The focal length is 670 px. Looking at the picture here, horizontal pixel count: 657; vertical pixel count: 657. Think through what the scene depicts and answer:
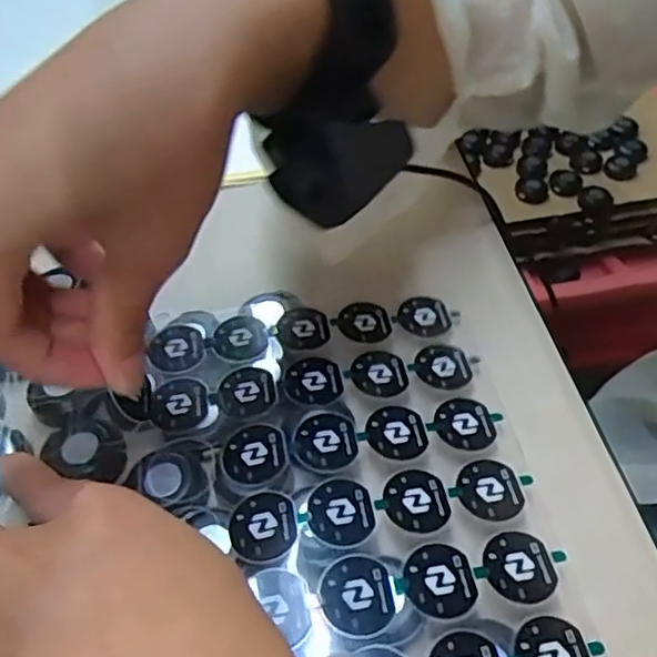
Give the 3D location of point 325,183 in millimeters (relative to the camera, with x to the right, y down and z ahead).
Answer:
(-1, -49, 226)

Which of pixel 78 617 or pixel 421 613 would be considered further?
pixel 421 613

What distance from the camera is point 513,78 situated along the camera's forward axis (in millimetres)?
296

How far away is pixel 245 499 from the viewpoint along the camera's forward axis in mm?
242

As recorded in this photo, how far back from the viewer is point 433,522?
0.778 ft

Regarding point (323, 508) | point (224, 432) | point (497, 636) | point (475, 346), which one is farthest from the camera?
point (475, 346)

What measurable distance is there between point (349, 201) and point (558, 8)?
137 mm

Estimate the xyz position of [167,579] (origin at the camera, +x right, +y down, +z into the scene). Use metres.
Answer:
(-0.038, 0.059, 0.159)

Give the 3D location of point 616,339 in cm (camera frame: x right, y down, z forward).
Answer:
(30.1, 1.1, 70.5)

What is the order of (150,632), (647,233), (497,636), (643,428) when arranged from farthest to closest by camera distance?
(647,233)
(643,428)
(497,636)
(150,632)

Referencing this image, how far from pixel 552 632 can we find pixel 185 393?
15.9 centimetres

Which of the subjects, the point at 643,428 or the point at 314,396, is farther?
the point at 643,428

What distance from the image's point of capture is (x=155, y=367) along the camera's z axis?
0.282 meters

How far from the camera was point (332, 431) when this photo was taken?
259mm

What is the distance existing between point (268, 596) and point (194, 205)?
0.127m

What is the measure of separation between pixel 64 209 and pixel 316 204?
8.2 centimetres

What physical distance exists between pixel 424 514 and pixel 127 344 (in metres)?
0.119

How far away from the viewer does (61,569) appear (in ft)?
0.540

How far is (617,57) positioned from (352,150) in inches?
5.68

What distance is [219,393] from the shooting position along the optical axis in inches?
10.81

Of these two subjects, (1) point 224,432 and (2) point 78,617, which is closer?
(2) point 78,617

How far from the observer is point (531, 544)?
9.07 inches

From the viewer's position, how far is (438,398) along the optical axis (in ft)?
0.899
